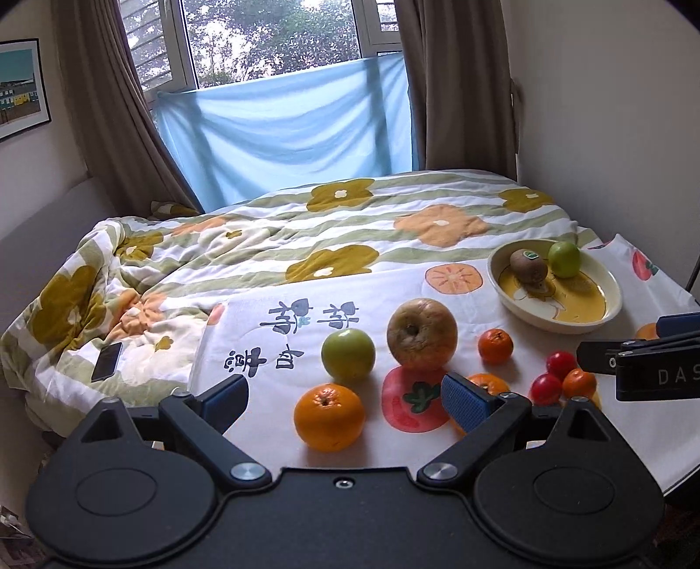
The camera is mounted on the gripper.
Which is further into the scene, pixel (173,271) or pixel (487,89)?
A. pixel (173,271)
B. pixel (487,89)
B

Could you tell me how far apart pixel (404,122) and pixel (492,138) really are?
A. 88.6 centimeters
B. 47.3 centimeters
B

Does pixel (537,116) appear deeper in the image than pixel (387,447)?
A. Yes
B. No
A

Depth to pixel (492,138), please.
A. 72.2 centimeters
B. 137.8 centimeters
B

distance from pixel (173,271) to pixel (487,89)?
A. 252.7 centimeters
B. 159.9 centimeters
B

